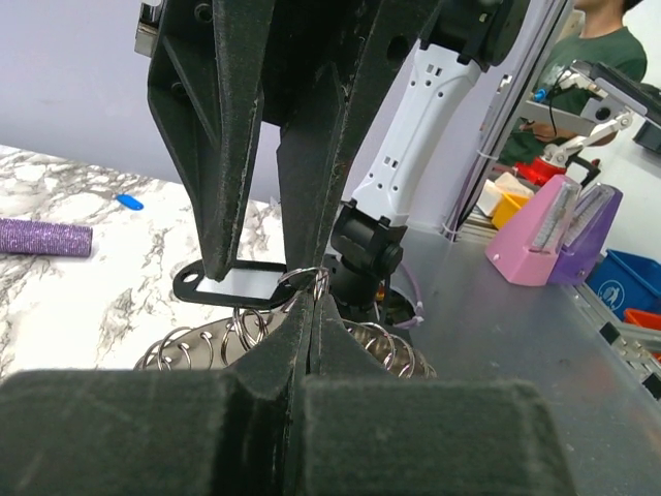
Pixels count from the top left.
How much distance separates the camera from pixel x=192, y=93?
about 12 cm
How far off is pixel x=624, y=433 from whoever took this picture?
about 51 cm
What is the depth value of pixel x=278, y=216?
about 73 cm
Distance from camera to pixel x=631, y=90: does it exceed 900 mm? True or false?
false
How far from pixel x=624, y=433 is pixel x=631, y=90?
about 45 cm
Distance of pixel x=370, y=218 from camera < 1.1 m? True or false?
true
